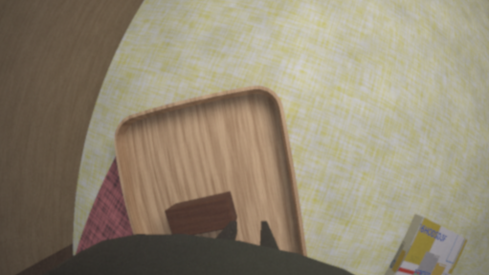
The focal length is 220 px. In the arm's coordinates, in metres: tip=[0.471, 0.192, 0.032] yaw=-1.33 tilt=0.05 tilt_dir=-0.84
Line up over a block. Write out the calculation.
Block: pixel (202, 215)
Spot straight below the gripper: (250, 201)
Offset right in the image ≈ -0.042 m
Offset up in the image ≈ -0.004 m
Image right, in the arm's axes = (cos(yaw), sin(yaw)) = (cos(-1.33), sin(-1.33)) = (0.238, -0.971)
Image up, in the arm's axes = (-sin(yaw), cos(yaw)) = (0.971, 0.238)
Move = offset right * image right + offset up * image up = -0.042 * (0.238, -0.971) + (-0.004) * (0.971, 0.238) = (-0.014, 0.040) m
Target = tip + move = (0.471, 0.192) + (-0.014, 0.040) = (0.457, 0.232) m
Length of the move = sqrt((-0.014)^2 + 0.040^2) = 0.042 m
Lined up before moving (within 0.02 m)? 0.042 >= 0.02, so no
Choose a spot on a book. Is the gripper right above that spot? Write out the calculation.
Book: pixel (421, 267)
Spot straight below the gripper: (250, 201)
Offset right in the image ≈ 0.221 m
Offset up in the image ≈ -0.103 m
Image right, in the arm's axes = (cos(yaw), sin(yaw)) = (cos(-1.33), sin(-1.33)) = (0.238, -0.971)
Image up, in the arm's axes = (-sin(yaw), cos(yaw)) = (0.971, 0.238)
Move = offset right * image right + offset up * image up = 0.221 * (0.238, -0.971) + (-0.103) * (0.971, 0.238) = (-0.047, -0.239) m
Target = tip + move = (0.471, 0.192) + (-0.047, -0.239) = (0.424, -0.047) m
Length of the move = sqrt((-0.047)^2 + (-0.239)^2) = 0.244 m
Lined up (within 0.02 m)? 0.244 >= 0.02, so no
